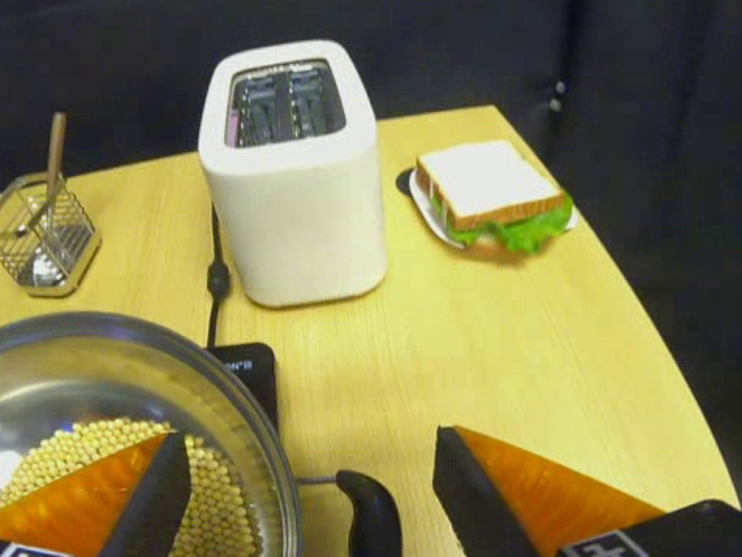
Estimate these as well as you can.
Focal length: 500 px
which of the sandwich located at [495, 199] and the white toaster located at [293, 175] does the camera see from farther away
Probably the sandwich.
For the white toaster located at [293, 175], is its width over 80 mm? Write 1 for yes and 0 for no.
1
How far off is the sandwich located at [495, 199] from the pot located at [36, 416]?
Looks like 0.377 m.
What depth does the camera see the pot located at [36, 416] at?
Roughly 0.238 m.
